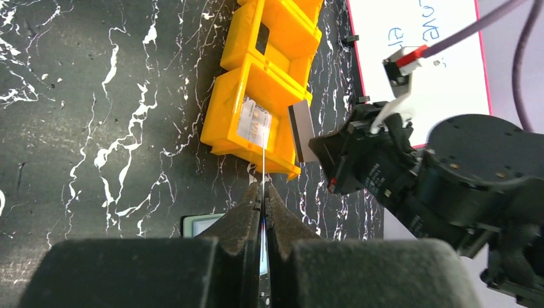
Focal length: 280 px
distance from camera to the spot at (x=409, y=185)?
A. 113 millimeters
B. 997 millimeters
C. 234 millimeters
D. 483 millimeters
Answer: C. 234 millimeters
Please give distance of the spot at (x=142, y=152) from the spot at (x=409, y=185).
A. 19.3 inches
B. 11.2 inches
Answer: B. 11.2 inches
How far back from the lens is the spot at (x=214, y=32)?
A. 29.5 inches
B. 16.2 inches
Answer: B. 16.2 inches
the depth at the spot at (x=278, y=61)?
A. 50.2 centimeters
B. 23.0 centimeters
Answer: A. 50.2 centimeters
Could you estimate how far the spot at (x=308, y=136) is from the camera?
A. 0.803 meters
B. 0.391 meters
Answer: B. 0.391 meters
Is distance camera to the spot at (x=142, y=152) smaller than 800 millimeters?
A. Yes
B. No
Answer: A. Yes
